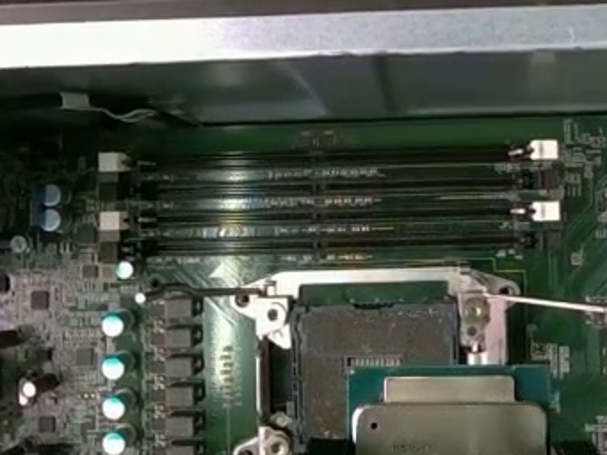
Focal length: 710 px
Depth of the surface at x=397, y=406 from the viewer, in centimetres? approx. 15.7 cm
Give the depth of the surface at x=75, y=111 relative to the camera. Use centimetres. approx. 24.2 cm
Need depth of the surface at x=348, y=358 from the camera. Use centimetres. approx. 24.9 cm
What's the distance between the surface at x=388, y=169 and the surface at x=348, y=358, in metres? approx. 0.067 m
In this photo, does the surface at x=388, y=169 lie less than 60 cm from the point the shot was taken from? yes
